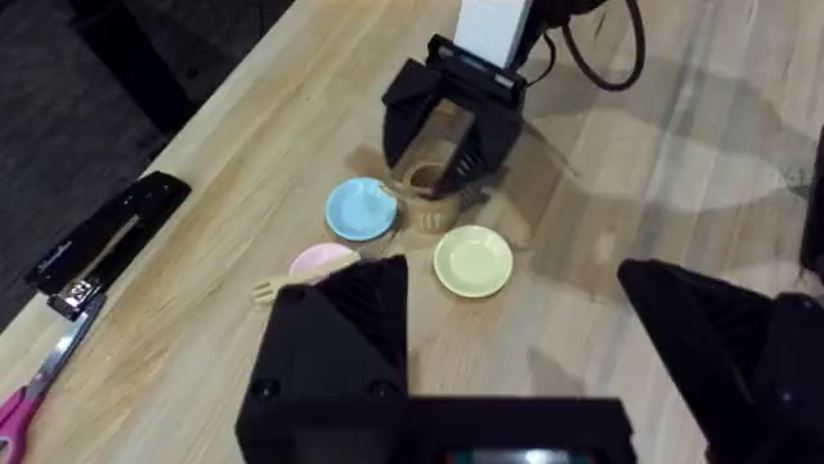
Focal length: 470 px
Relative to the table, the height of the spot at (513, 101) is thirteen centimetres.
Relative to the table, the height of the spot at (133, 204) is three centimetres.
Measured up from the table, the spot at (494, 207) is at zero centimetres.
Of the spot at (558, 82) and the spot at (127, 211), the spot at (127, 211) is higher.
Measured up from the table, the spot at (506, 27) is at seventeen centimetres.
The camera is forty-five centimetres above the table.
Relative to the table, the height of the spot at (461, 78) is fourteen centimetres.
